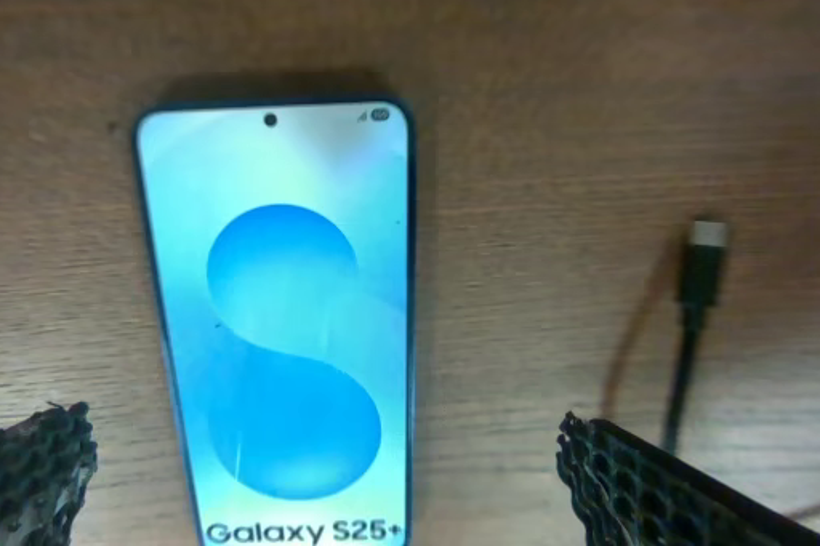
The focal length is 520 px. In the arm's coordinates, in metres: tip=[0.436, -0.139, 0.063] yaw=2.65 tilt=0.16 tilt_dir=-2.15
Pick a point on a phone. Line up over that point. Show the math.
Phone: at (277, 180)
Spot straight below the gripper: (331, 314)
Error right in the picture: about -0.015 m
Error up in the picture: about 0.040 m
Picture right, in the arm's axes = (cos(yaw), sin(yaw)) = (cos(2.65), sin(2.65)) = (-0.882, 0.472)
Picture up, in the arm's axes = (-sin(yaw), cos(yaw)) = (-0.472, -0.882)
Move = error right * picture right + error up * picture up = -0.015 * (-0.882, 0.472) + 0.040 * (-0.472, -0.882) = (-0.006, -0.042) m
Goal = tip + move = (0.436, -0.139) + (-0.006, -0.042) = (0.430, -0.181) m
Length of the move = sqrt((-0.006)^2 + (-0.042)^2) = 0.042 m
Lined up before the move (within 0.02 m)? 0.042 >= 0.02, so no
